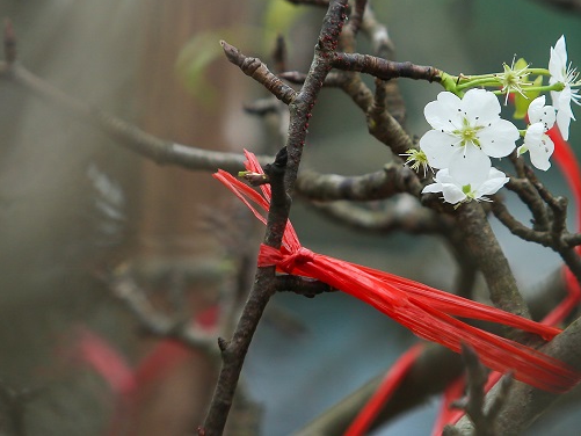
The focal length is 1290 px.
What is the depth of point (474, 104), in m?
0.424
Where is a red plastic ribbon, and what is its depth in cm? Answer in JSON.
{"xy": [412, 300], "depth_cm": 44.4}
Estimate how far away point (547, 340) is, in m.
0.458
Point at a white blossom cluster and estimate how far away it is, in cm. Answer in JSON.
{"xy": [492, 133], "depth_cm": 42.7}
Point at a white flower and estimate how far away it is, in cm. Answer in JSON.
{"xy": [568, 82], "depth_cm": 44.7}
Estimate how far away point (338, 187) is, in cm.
54.7
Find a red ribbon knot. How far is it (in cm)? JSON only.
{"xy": [284, 258], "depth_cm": 42.5}
